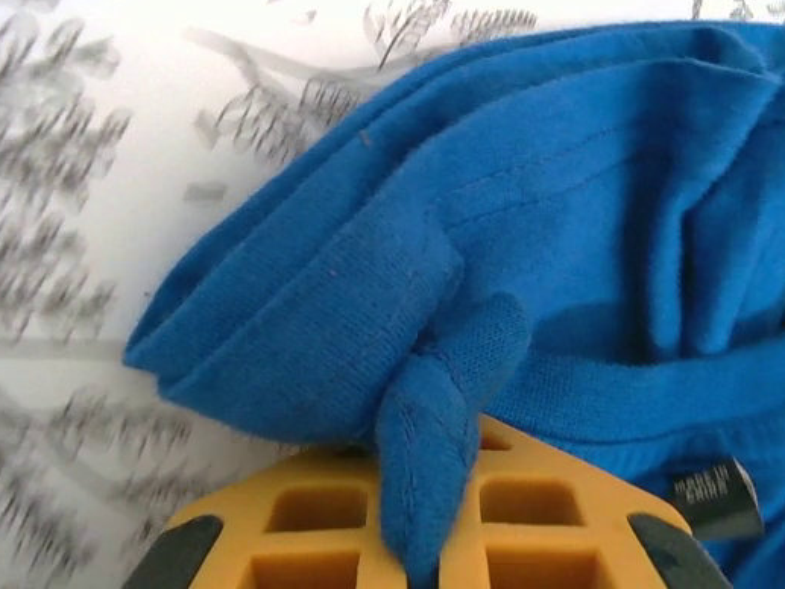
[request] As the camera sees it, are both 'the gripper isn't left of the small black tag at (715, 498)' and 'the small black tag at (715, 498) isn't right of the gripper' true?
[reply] no
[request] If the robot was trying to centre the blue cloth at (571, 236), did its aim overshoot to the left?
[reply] yes
